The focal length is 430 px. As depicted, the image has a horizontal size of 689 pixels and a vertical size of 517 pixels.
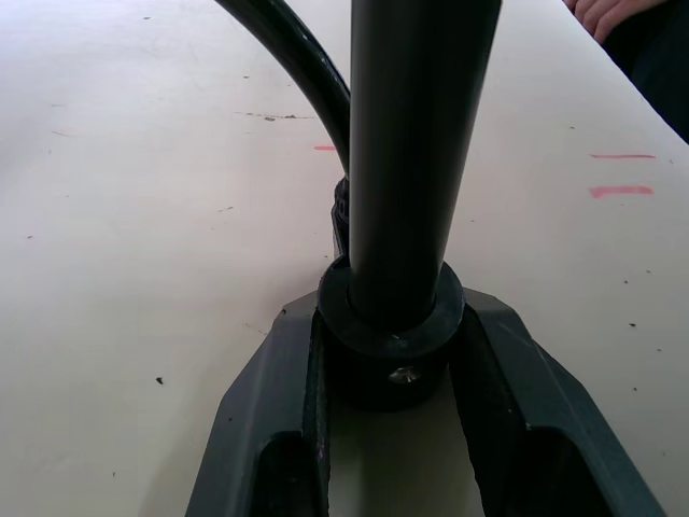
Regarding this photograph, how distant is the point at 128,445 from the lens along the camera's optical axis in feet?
0.266

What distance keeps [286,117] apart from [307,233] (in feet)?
0.209

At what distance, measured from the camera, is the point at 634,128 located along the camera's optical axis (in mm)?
156

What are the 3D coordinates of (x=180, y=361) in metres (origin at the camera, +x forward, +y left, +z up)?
(0.093, 0.036, -0.023)

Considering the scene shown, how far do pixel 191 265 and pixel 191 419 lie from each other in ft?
0.137

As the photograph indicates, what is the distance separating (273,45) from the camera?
0.071 m

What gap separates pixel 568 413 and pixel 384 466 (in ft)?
0.116

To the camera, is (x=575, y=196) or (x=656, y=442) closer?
(x=656, y=442)

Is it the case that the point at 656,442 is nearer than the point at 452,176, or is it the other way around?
the point at 452,176

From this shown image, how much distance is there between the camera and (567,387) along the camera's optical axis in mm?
63

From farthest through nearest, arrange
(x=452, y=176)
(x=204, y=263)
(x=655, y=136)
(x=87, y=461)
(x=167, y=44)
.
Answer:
(x=167, y=44) → (x=655, y=136) → (x=204, y=263) → (x=87, y=461) → (x=452, y=176)

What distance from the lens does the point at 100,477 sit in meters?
0.078

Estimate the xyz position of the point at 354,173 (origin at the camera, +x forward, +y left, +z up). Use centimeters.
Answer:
(6.2, -0.1, 1.2)

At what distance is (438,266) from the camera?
0.069 meters

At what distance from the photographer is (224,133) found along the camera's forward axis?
0.154m

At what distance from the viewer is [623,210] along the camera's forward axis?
126 mm

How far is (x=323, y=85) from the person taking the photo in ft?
0.246

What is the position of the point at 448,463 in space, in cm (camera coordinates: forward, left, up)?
(7.9, -2.0, -3.9)

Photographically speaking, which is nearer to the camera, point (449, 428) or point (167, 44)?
point (449, 428)

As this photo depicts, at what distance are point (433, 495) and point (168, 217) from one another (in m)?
0.099

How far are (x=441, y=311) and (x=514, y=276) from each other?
4.1 centimetres

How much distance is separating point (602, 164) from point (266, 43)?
12.2 cm

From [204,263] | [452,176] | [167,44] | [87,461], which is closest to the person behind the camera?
[452,176]
